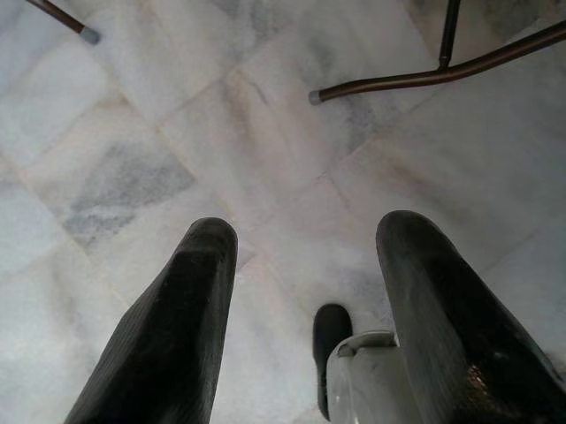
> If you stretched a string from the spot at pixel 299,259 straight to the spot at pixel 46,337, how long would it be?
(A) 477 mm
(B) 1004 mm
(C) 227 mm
A
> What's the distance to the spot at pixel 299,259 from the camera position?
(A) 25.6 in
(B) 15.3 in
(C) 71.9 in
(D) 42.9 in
A
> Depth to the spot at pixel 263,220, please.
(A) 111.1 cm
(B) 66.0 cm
B
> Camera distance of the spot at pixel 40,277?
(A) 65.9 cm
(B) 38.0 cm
A
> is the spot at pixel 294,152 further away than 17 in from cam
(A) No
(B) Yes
B
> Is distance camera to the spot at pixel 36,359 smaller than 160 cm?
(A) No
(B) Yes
B
